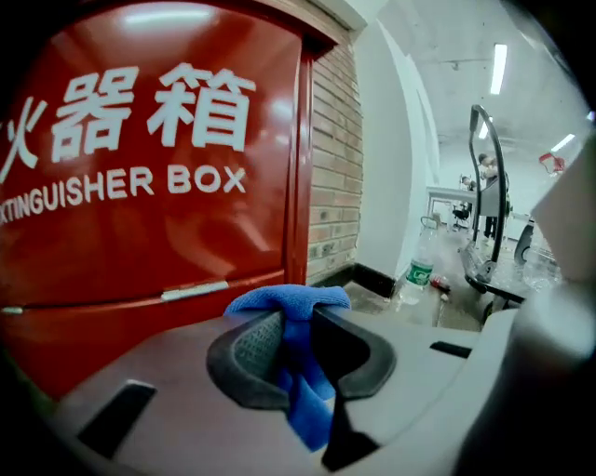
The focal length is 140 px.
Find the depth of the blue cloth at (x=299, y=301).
0.085 m

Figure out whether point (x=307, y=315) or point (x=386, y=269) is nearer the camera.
point (x=307, y=315)

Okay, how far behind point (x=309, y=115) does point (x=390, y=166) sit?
0.128 m

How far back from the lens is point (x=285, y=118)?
0.286 m

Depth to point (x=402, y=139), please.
0.391 m

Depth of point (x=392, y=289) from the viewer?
0.475 m

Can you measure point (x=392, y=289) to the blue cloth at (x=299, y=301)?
0.567 m

